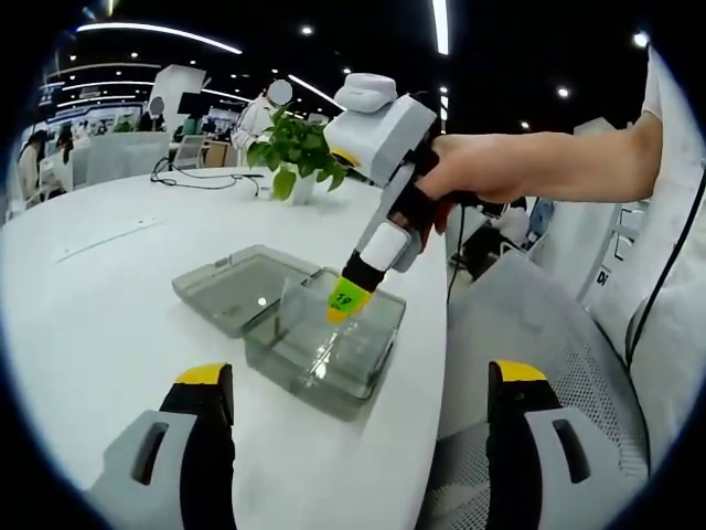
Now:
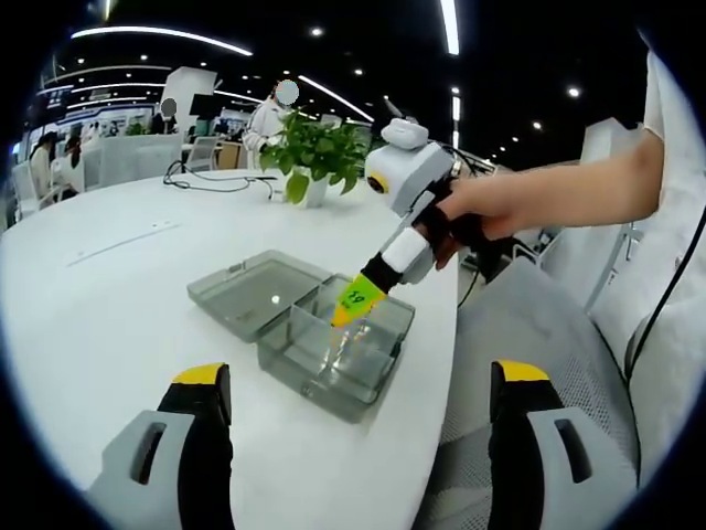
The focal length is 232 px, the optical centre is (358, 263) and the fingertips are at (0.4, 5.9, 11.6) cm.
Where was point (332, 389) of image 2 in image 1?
[324, 385]
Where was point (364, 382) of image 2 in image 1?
[357, 378]
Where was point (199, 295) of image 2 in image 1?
[184, 290]
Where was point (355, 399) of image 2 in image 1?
[348, 395]
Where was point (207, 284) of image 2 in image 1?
[193, 279]
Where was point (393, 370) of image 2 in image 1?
[386, 365]
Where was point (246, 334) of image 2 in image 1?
[232, 329]
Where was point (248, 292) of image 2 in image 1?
[235, 286]
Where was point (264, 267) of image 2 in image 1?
[250, 262]
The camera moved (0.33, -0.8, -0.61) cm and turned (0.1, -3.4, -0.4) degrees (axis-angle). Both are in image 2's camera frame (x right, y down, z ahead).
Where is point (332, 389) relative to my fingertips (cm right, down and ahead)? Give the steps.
In image 1: (324, 385)
Lens distortion: too large to triangulate
Depth ≈ 15.6 cm
Right of the camera ≈ -1.9 cm
Down from the camera ≈ 9.5 cm
Offset = (right, down, depth) − fingertips = (-1.9, 9.5, 15.6) − (0.4, 5.9, 11.6) = (-2.3, 3.6, 4.0) cm
Is that point where the fingertips would close? no
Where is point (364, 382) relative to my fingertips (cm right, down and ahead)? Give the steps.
In image 1: (357, 378)
Lens distortion: small
Corrected for the turn = (357, 378) rotated by (-0.1, 3.4, 0.4) degrees = (370, 379)
Shift in x = 370 − 364 = 6 px, too small to triangulate
Depth ≈ 21.5 cm
Right of the camera ≈ 0.7 cm
Down from the camera ≈ 12.2 cm
Offset = (right, down, depth) − fingertips = (0.7, 12.2, 21.5) − (0.4, 5.9, 11.6) = (0.3, 6.3, 9.9) cm
Is that point where the fingertips would close? no
